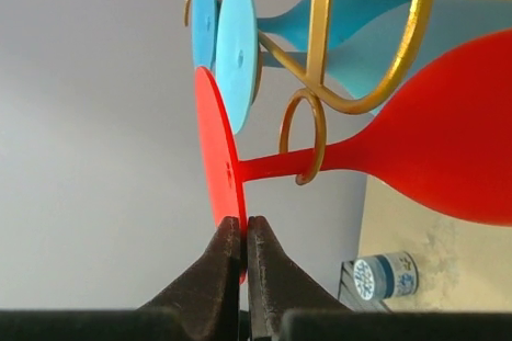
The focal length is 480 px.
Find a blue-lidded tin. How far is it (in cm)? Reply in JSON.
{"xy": [385, 272], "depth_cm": 66.8}
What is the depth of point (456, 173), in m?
0.163
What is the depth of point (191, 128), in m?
0.723
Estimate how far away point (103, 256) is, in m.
0.767
